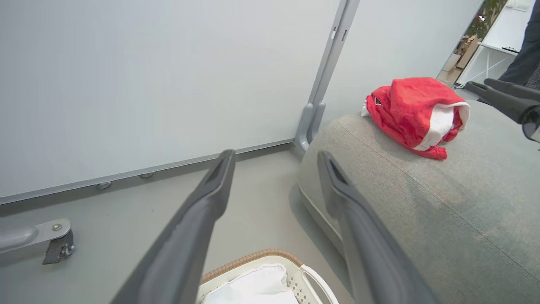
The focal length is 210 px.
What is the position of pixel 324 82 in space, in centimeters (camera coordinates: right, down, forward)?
(19.4, -22.5, 75.3)

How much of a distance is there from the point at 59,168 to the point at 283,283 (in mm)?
554

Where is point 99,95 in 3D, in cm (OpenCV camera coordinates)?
(-35.4, -10.0, 40.7)

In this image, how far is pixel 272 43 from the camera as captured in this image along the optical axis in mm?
552

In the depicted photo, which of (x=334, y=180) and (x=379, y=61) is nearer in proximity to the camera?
(x=334, y=180)

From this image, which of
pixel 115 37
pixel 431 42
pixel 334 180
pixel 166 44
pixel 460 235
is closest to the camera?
pixel 334 180

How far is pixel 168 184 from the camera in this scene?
0.632 metres

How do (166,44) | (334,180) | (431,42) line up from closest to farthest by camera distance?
1. (334,180)
2. (166,44)
3. (431,42)

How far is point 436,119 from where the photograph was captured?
33.9 cm

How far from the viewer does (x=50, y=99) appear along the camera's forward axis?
0.365 metres

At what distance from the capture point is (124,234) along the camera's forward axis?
1.595 ft

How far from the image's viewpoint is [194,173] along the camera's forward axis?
0.686 m

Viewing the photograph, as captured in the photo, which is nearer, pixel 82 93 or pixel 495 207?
pixel 495 207

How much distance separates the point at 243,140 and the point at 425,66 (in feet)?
3.540

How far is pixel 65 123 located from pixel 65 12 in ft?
0.703

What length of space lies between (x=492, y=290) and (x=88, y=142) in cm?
78.0

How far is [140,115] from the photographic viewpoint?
475mm

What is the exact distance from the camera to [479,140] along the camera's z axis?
45.9cm

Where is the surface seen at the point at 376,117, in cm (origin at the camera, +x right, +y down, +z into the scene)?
(23.0, -5.8, 44.8)

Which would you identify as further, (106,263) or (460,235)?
(106,263)

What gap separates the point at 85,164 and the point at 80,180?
5.4cm

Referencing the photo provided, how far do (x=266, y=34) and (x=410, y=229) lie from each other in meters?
0.533

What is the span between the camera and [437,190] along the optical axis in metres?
0.338
